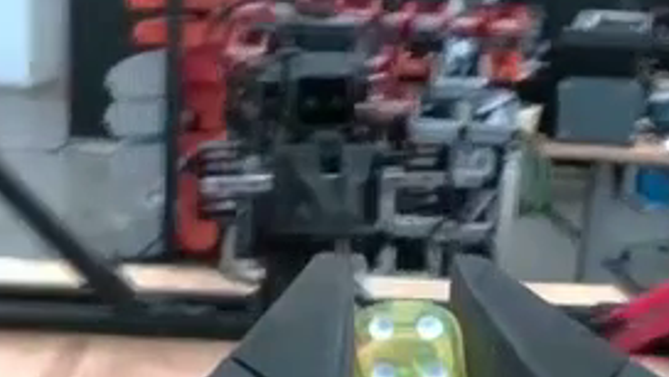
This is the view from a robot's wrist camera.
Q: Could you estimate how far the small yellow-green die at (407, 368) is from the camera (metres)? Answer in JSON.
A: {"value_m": 0.09}
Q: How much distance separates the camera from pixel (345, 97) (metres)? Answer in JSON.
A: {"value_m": 0.58}
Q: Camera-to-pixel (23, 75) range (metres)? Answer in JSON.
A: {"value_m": 4.55}
